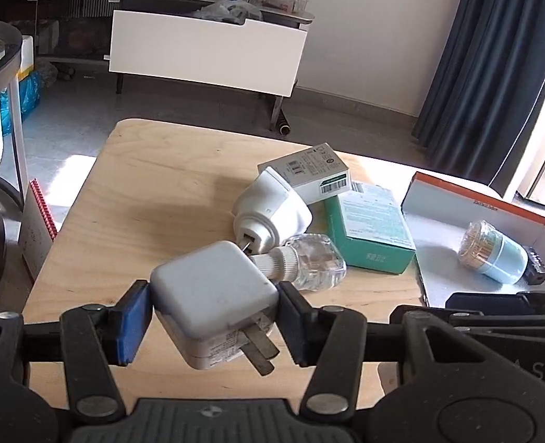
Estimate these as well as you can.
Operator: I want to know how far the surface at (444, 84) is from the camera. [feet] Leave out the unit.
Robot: 4.8
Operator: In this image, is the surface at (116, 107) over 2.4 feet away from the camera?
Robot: yes
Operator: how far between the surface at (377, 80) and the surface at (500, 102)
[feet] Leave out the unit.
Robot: 2.0
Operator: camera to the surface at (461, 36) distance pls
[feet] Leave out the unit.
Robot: 4.4
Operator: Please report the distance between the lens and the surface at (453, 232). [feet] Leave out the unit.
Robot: 1.3
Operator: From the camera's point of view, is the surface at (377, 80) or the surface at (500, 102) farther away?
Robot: surface at (377, 80)
